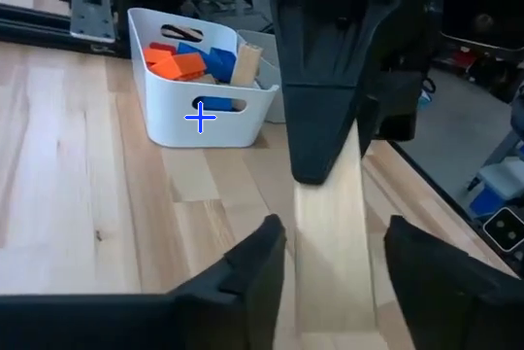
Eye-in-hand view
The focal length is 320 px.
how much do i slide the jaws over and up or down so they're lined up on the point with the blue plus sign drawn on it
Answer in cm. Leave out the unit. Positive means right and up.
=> [-11.9, 0.4]
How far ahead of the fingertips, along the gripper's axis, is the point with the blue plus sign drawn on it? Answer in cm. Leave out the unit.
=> 22.9
